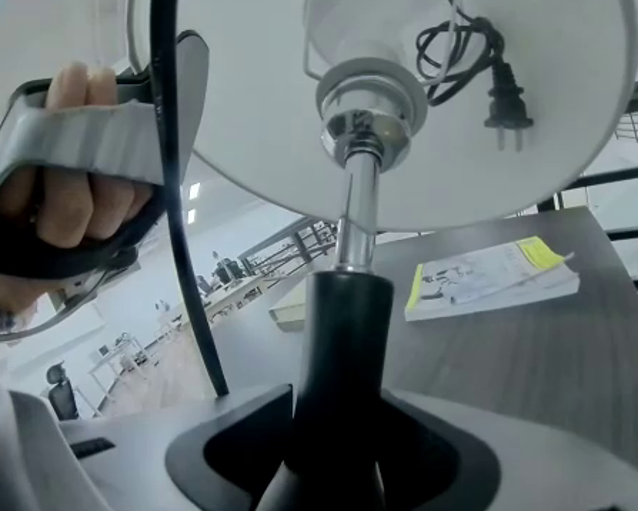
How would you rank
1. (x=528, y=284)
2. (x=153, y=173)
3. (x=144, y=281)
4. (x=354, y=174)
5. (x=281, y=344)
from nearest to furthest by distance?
(x=153, y=173), (x=354, y=174), (x=528, y=284), (x=281, y=344), (x=144, y=281)

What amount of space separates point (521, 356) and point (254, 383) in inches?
16.95

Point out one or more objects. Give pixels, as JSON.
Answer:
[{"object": "shade", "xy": [551, 84]}, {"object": "plug", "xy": [504, 113]}]

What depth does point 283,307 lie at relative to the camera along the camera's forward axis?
56.5cm

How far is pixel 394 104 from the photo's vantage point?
0.101m

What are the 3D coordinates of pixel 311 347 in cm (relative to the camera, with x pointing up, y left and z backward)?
(-3.5, 0.3, -7.8)

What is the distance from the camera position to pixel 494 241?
0.420 meters

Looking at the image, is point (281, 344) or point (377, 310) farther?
point (281, 344)

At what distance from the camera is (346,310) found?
76 mm

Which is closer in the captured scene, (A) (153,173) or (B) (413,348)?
(A) (153,173)

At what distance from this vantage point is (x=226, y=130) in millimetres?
141

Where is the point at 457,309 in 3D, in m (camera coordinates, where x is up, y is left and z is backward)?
(-0.079, -0.211, -0.284)

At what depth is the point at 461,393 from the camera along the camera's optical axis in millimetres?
170

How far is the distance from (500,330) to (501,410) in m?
0.115

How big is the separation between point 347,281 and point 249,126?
135 mm

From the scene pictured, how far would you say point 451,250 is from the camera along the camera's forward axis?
49.4cm

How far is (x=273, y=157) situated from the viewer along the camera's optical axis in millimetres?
149
